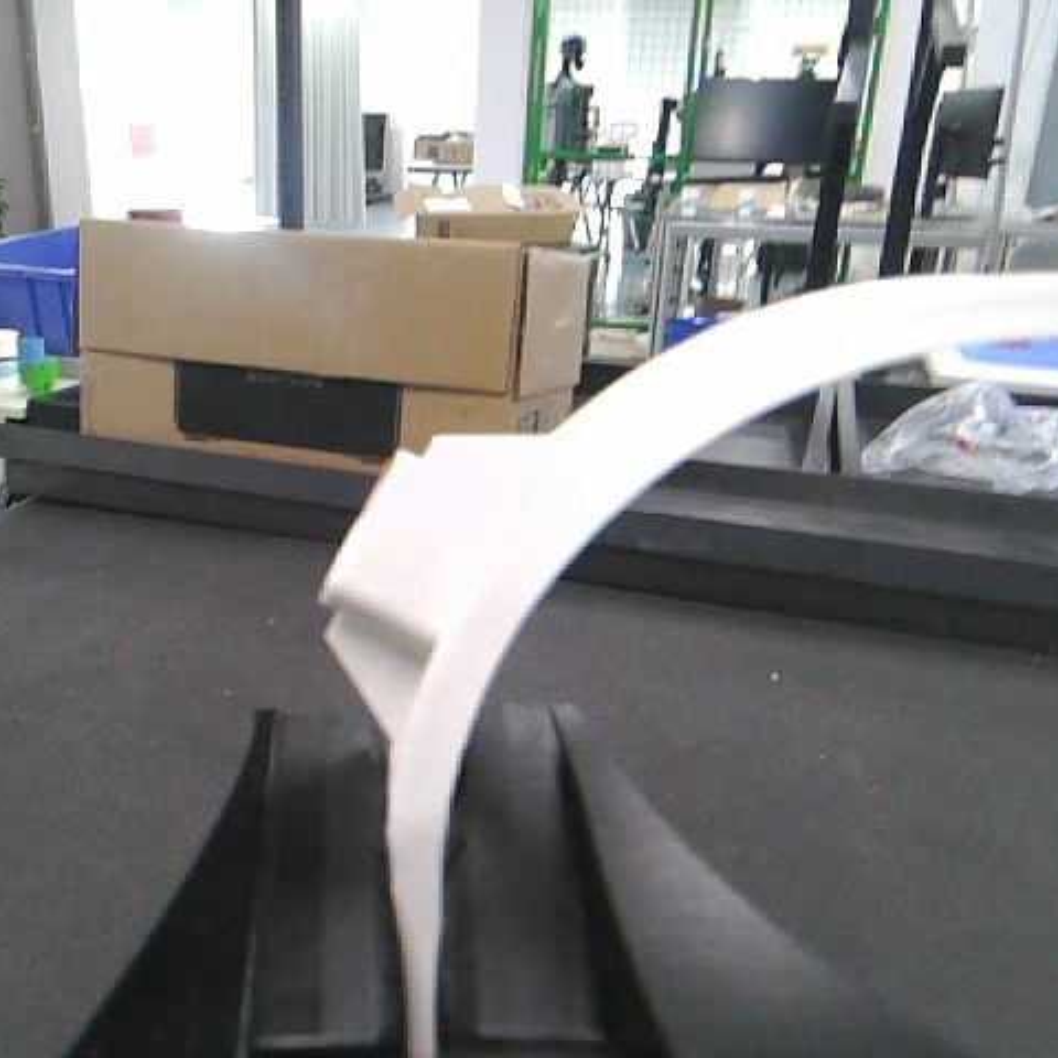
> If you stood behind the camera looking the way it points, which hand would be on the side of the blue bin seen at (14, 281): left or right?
left
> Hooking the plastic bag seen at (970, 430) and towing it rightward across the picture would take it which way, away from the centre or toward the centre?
away from the centre
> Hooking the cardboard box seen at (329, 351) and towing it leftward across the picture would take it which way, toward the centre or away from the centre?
away from the centre
